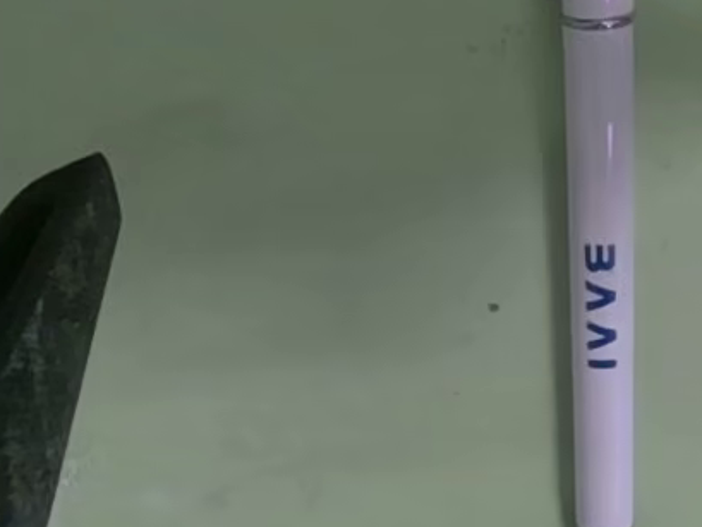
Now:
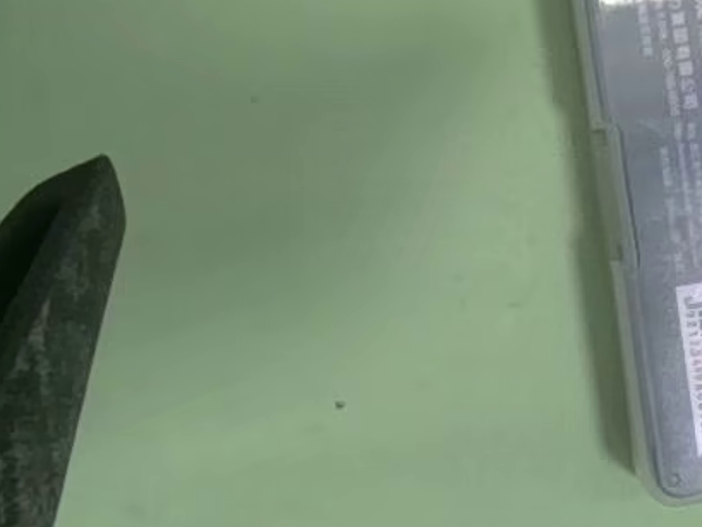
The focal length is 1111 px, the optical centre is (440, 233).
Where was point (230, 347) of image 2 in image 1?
[339, 242]
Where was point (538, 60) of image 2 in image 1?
out of view
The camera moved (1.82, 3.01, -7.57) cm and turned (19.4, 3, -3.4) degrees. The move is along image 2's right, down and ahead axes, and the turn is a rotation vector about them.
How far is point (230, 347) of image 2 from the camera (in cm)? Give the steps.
In image 1: (339, 242)
Lens distortion: small
Corrected for the turn = (339, 242) rotated by (-19.4, -3, 3.4) degrees = (259, 627)
Shift in y = 627 - 347 = 280 px
Pixels from centre = 627 - 233 = 394 px
Depth = (focal length * move down - pixels from centre * move ahead) / shift = (1111 * 3.01 - 394 * (-7.57)) / 280 = (3344.11 - (-2982.58)) / 280 = 6326.69 / 280 = 22.6 cm
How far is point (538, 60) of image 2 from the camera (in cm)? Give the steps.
In image 1: out of view, so can't triangulate
Depth ~ 22.3 cm
